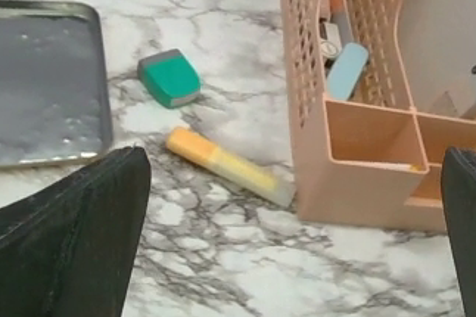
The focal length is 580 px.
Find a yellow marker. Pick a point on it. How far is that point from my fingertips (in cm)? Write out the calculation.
Where the fingertips would meet: pixel (293, 163), depth: about 14.9 cm
Yellow marker: pixel (186, 142), depth: about 49.0 cm
Forward = object depth - fingertip depth = 49.0 - 14.9 = 34.1 cm
Right of the fingertips: about -10.7 cm
Down from the fingertips: about 2.6 cm
Straight-line distance = sqrt(forward^2 + right^2 + down^2) = sqrt(34.1^2 + (-10.7)^2 + 2.6^2) = 35.8 cm
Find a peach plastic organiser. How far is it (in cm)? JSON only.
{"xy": [360, 167], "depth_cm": 44.3}
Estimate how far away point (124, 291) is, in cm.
13.2
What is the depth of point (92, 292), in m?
0.112
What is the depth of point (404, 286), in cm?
48.5
